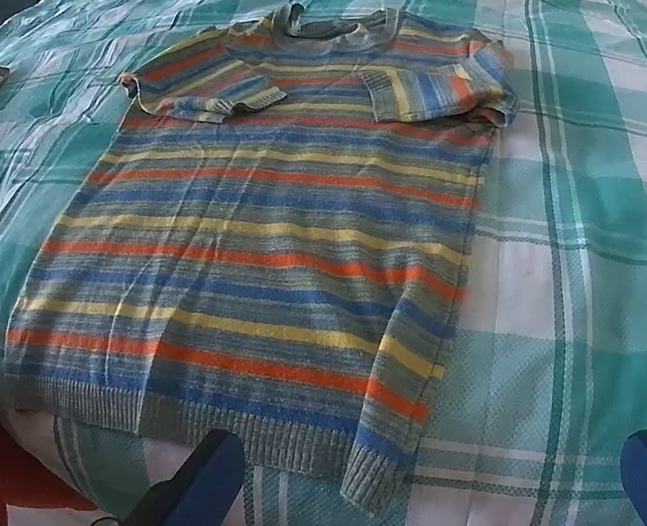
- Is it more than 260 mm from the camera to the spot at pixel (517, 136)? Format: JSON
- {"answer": true}
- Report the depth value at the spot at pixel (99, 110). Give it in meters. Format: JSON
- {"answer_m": 0.456}
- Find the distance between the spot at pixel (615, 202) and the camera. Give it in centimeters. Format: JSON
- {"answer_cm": 30.5}
